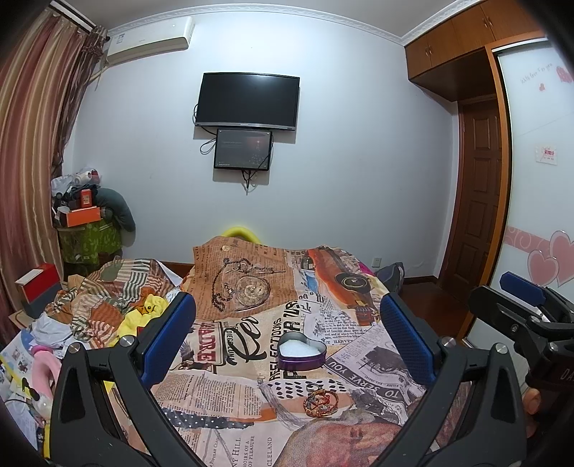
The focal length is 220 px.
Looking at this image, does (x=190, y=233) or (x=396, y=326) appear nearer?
(x=396, y=326)

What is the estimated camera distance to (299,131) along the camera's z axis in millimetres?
1537

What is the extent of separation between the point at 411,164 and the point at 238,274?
5.851 ft

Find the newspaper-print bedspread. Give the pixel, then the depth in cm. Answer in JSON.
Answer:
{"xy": [229, 391], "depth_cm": 28.3}

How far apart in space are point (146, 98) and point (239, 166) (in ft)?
3.390

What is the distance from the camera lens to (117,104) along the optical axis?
1.225 m

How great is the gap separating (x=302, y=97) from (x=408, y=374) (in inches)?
68.59

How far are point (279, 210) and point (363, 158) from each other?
2.639 ft

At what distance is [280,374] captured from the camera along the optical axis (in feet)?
1.111

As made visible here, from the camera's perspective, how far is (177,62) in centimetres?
123.6

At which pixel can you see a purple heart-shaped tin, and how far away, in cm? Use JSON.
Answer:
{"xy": [302, 354], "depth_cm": 38.4}

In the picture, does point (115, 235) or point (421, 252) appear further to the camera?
point (421, 252)

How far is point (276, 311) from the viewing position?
0.574m

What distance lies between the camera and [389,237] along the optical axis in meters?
1.866

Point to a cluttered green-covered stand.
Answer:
[89,236]

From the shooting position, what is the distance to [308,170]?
161.9cm

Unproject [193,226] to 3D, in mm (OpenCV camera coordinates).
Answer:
(-722, -37, 1597)

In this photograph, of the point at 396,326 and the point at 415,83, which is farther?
the point at 415,83

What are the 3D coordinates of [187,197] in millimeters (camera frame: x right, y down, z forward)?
(-754, -258, 1536)

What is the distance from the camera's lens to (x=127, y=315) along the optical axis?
0.512 meters
